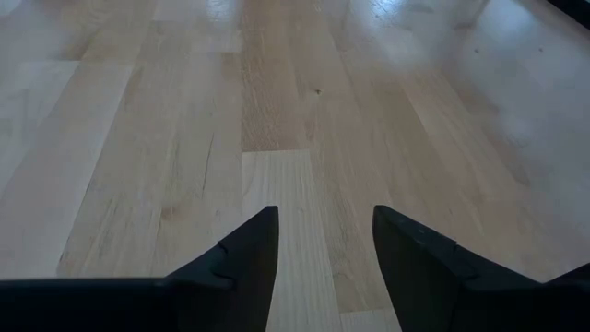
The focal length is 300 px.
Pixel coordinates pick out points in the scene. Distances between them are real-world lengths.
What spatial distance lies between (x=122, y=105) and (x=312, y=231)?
0.163m

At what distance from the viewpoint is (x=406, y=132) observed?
215 mm

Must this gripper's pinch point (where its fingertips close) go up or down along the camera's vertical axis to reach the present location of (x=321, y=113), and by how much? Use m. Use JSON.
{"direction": "up", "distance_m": 0.058}

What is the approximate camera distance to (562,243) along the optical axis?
168mm

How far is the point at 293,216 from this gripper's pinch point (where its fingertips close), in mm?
59

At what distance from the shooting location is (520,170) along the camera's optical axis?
7.91 inches

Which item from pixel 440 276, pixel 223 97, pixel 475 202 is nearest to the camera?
pixel 440 276

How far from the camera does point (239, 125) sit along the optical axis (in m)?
0.207

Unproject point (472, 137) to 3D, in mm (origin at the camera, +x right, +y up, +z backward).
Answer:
(128, 21, -217)

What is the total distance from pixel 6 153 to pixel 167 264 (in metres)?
0.130

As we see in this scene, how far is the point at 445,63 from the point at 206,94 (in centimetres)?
21.8

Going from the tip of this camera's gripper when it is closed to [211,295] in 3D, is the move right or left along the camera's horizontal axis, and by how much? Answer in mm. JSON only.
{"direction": "left", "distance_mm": 24}

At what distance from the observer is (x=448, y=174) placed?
193mm

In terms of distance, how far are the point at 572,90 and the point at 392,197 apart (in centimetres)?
22.5

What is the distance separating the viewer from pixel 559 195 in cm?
19.0

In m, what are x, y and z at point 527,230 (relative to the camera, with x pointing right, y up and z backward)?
(0.133, -0.036, -0.171)

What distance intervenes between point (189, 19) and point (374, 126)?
215 mm

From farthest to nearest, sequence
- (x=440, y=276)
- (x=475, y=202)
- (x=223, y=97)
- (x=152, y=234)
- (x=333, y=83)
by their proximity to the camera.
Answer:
1. (x=333, y=83)
2. (x=223, y=97)
3. (x=475, y=202)
4. (x=152, y=234)
5. (x=440, y=276)

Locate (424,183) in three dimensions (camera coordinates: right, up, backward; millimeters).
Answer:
(80, -10, -187)

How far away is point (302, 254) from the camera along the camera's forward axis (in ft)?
0.502

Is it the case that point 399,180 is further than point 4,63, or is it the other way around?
point 4,63

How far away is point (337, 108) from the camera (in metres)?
0.227

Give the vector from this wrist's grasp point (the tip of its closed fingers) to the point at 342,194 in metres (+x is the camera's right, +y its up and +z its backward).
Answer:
(0.016, 0.003, -0.069)

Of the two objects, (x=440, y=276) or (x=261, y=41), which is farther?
(x=261, y=41)

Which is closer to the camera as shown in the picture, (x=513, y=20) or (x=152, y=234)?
(x=152, y=234)

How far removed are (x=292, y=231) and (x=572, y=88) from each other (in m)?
0.292

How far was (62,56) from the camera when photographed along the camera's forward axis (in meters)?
0.243
